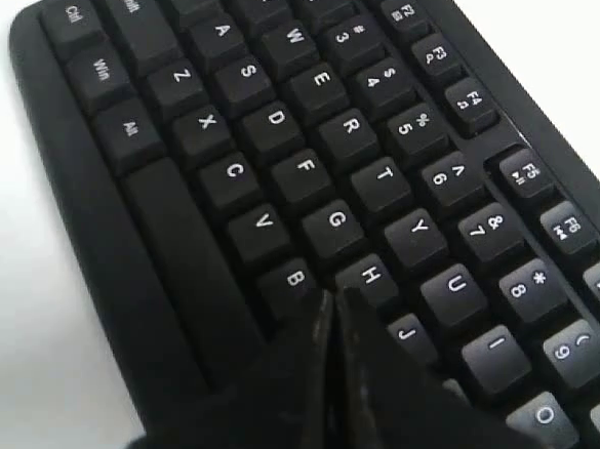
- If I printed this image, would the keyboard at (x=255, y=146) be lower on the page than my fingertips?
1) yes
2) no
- 2
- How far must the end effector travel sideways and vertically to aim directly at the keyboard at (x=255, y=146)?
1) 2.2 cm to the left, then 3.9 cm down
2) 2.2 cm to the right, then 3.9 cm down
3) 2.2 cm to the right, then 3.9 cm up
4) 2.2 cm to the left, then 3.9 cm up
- 4
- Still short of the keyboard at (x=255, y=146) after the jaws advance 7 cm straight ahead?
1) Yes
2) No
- 2
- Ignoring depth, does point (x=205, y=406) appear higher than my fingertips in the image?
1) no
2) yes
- 1
